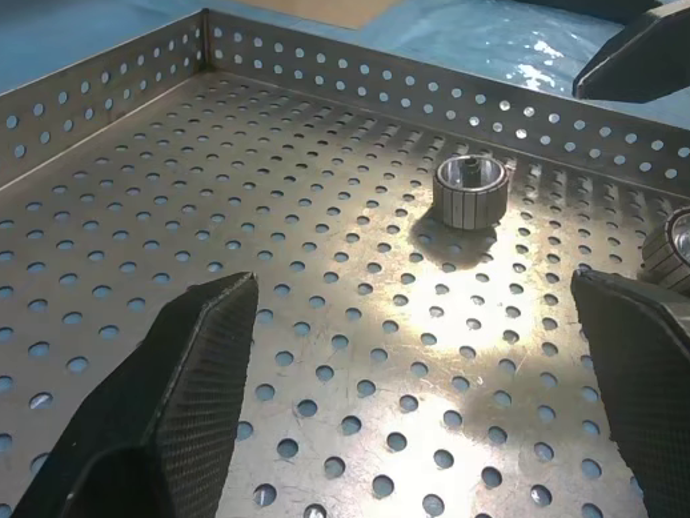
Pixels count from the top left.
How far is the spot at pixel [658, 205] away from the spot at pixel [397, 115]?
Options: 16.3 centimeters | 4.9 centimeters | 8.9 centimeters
16.3 centimeters

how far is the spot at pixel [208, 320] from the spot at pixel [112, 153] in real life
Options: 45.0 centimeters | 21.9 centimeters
21.9 centimeters

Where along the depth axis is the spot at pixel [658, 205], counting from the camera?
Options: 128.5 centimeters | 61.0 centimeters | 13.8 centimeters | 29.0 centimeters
29.0 centimeters

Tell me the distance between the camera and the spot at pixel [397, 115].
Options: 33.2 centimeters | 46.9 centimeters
33.2 centimeters

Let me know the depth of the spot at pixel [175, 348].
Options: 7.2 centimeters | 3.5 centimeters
7.2 centimeters

